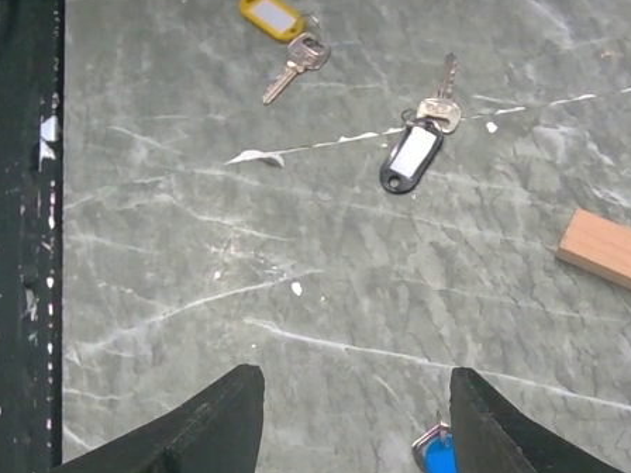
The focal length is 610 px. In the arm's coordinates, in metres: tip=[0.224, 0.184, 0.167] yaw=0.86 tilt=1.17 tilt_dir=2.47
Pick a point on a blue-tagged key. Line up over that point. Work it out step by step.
Blue-tagged key: pixel (433, 449)
Where the gripper would land: (395, 440)
Gap right in the picture ≈ 0.019 m
Gap up in the picture ≈ -0.005 m
Picture right, in the arm's axes = (cos(yaw), sin(yaw)) = (cos(0.86), sin(0.86)) = (0.652, 0.758)
Picture up, in the arm's axes = (-sin(yaw), cos(yaw)) = (-0.758, 0.652)
Move = gap right × picture right + gap up × picture up = 0.019 × (0.652, 0.758) + (-0.005) × (-0.758, 0.652) = (0.016, 0.011) m
Target = tip + move = (0.224, 0.184) + (0.016, 0.011) = (0.240, 0.195) m
Distance to move = √(0.016² + 0.011²) = 0.019 m
Lined up before the move (within 0.02 m)? 0.019 < 0.02, so yes
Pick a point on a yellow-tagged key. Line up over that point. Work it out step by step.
Yellow-tagged key: pixel (275, 17)
Where the gripper would land: (395, 440)
Gap right in the picture ≈ -0.073 m
Gap up in the picture ≈ 0.256 m
Picture right, in the arm's axes = (cos(yaw), sin(yaw)) = (cos(0.86), sin(0.86)) = (0.652, 0.758)
Picture up, in the arm's axes = (-sin(yaw), cos(yaw)) = (-0.758, 0.652)
Move = gap right × picture right + gap up × picture up = -0.073 × (0.652, 0.758) + 0.256 × (-0.758, 0.652) = (-0.242, 0.112) m
Target = tip + move = (0.224, 0.184) + (-0.242, 0.112) = (-0.018, 0.296) m
Distance to move = √((-0.242)² + 0.112²) = 0.267 m
Lined up before the move (within 0.02 m)? 0.267 ≥ 0.02, so no
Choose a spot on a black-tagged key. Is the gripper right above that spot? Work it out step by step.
Black-tagged key: pixel (420, 141)
Where the gripper would land: (395, 440)
Gap right in the picture ≈ 0.015 m
Gap up in the picture ≈ 0.165 m
Picture right, in the arm's axes = (cos(yaw), sin(yaw)) = (cos(0.86), sin(0.86)) = (0.652, 0.758)
Picture up, in the arm's axes = (-sin(yaw), cos(yaw)) = (-0.758, 0.652)
Move = gap right × picture right + gap up × picture up = 0.015 × (0.652, 0.758) + 0.165 × (-0.758, 0.652) = (-0.115, 0.119) m
Target = tip + move = (0.224, 0.184) + (-0.115, 0.119) = (0.109, 0.303) m
Distance to move = √((-0.115)² + 0.119²) = 0.165 m
Lined up (within 0.02 m)? 0.165 ≥ 0.02, so no
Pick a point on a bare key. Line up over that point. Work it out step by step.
Bare key: pixel (309, 52)
Where the gripper would land: (395, 440)
Gap right in the picture ≈ -0.052 m
Gap up in the picture ≈ 0.231 m
Picture right, in the arm's axes = (cos(yaw), sin(yaw)) = (cos(0.86), sin(0.86)) = (0.652, 0.758)
Picture up, in the arm's axes = (-sin(yaw), cos(yaw)) = (-0.758, 0.652)
Move = gap right × picture right + gap up × picture up = -0.052 × (0.652, 0.758) + 0.231 × (-0.758, 0.652) = (-0.209, 0.111) m
Target = tip + move = (0.224, 0.184) + (-0.209, 0.111) = (0.015, 0.295) m
Distance to move = √((-0.209)² + 0.111²) = 0.237 m
Lined up before the move (within 0.02 m)? 0.237 ≥ 0.02, so no
